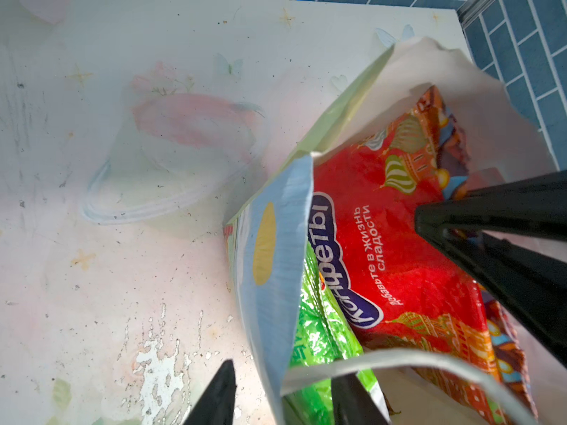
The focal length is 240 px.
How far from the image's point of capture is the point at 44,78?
0.297 m

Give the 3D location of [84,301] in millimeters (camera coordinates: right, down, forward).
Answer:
(-227, 95, 265)

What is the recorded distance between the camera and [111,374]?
0.260 meters

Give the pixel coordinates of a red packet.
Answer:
(393,239)

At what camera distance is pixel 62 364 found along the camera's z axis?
0.248 m

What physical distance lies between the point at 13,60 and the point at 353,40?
0.500 m

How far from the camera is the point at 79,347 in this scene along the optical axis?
0.256 metres

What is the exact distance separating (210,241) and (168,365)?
14.8cm

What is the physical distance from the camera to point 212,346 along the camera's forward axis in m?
0.296

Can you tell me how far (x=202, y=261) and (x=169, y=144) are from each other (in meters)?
0.154

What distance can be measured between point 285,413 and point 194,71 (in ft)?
1.305

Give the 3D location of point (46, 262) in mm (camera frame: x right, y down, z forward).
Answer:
(-265, 52, 262)

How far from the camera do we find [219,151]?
34.6cm

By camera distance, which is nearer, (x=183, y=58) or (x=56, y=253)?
(x=56, y=253)

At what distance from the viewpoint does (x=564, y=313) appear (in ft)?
0.238

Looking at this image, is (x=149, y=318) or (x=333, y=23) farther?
(x=333, y=23)

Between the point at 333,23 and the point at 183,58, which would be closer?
the point at 183,58

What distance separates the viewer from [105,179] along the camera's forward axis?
0.969 ft
